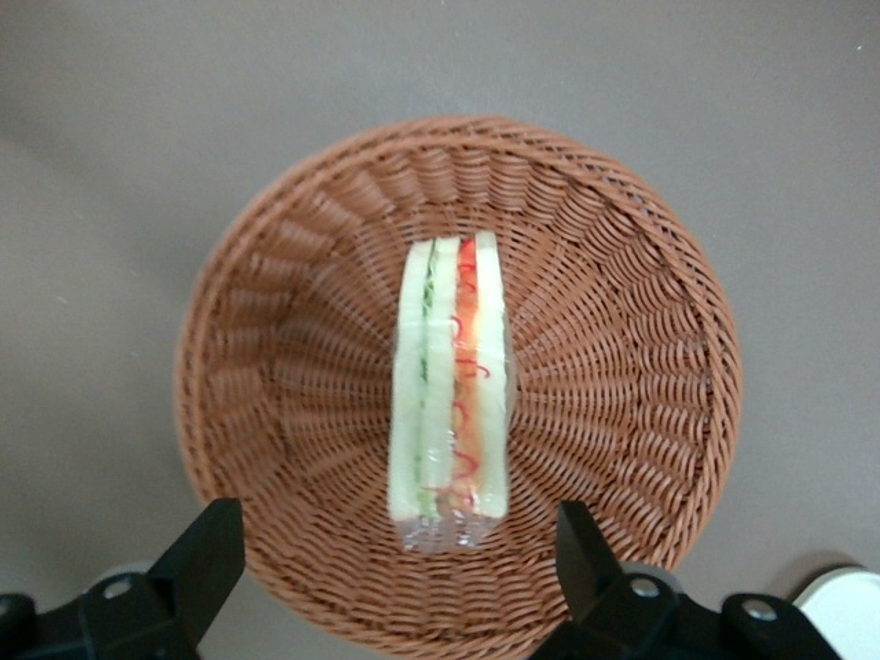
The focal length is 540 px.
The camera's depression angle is 82 deg.
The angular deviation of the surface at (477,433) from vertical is 56 deg.
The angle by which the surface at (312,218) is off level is 62 deg.
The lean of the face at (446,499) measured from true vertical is 75 deg.
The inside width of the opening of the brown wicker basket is 27 cm.
